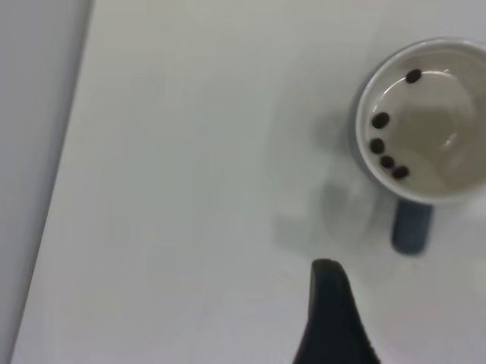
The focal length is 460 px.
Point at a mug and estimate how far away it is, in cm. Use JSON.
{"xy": [419, 113], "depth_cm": 31.6}
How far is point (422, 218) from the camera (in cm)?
29.9
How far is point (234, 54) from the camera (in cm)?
35.5
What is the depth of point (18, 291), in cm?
42.8
